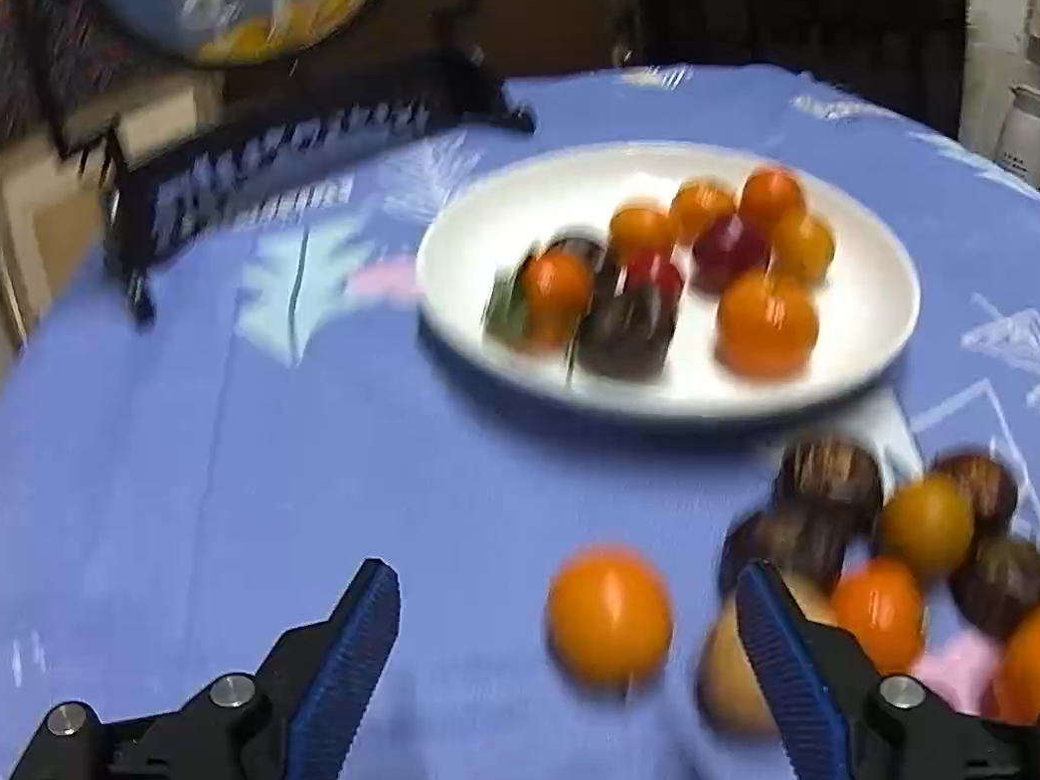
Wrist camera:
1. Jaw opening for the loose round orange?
36 millimeters
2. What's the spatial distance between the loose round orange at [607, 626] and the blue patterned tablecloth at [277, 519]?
142 millimeters
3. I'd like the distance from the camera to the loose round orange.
158 millimeters
